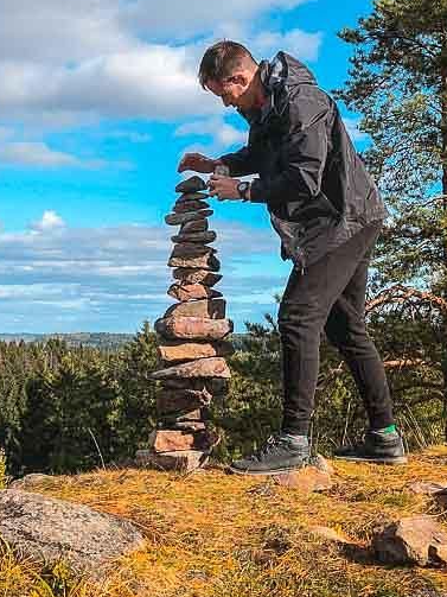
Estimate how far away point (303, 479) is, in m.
4.375
